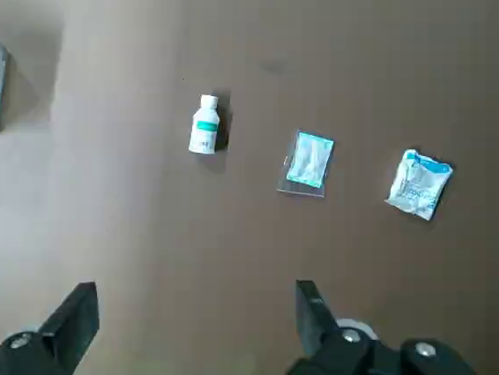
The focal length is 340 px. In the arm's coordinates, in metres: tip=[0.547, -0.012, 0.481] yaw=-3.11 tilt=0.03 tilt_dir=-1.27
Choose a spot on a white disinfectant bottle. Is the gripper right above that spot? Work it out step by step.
White disinfectant bottle: pixel (205, 118)
Going straight down, the gripper lands at: (216, 171)
Error right in the picture ~ -0.016 m
Error up in the picture ~ 0.094 m
Picture right, in the arm's axes = (cos(yaw), sin(yaw)) = (cos(-3.11), sin(-3.11)) = (-1.000, -0.032)
Picture up, in the arm's axes = (-sin(yaw), cos(yaw)) = (0.032, -1.000)
Move = error right * picture right + error up * picture up = -0.016 * (-1.000, -0.032) + 0.094 * (0.032, -1.000) = (0.019, -0.093) m
Goal = tip + move = (0.547, -0.012) + (0.019, -0.093) = (0.566, -0.105) m
Distance to move = sqrt(0.019**2 + (-0.093)**2) = 0.095 m
Lined up (within 0.02 m)? 0.095 >= 0.02, so no
